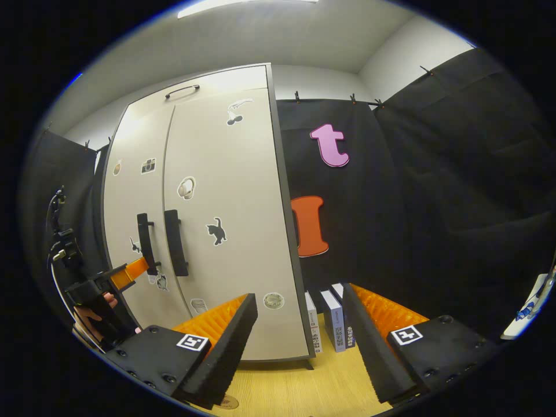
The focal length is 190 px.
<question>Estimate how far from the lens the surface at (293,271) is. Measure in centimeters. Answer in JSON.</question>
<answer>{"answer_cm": 35.3}</answer>
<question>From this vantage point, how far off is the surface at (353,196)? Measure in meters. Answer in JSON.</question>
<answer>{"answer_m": 0.893}</answer>
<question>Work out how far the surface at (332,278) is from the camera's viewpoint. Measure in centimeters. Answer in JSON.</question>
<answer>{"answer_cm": 87.9}</answer>
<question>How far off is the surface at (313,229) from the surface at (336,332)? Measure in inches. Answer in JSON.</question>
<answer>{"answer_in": 21.6}</answer>
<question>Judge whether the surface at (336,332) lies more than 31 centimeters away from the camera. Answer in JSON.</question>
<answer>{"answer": true}</answer>
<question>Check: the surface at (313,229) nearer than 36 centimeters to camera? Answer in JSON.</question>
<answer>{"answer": false}</answer>
